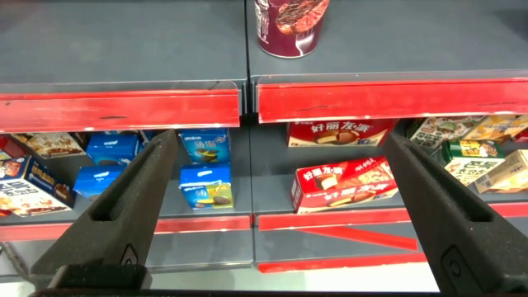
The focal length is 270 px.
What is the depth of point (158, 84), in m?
0.290
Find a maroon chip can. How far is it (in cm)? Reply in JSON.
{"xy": [289, 17], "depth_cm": 29.0}
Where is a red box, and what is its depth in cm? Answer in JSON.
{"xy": [338, 185], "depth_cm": 55.6}
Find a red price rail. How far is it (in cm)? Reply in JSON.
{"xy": [129, 106], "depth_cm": 29.2}
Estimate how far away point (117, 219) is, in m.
0.076
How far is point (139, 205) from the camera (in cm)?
8.5
